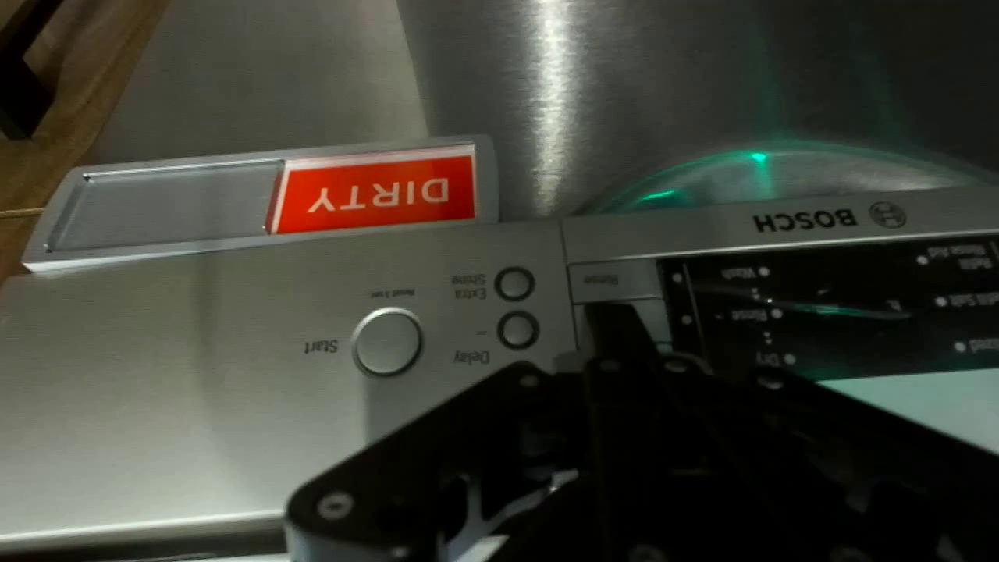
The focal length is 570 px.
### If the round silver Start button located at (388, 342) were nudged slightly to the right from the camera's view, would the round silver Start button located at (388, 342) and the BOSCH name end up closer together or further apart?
closer together

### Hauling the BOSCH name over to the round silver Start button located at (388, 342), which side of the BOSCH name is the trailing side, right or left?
right

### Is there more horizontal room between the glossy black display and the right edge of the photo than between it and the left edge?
no

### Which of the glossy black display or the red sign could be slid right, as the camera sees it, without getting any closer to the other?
the glossy black display

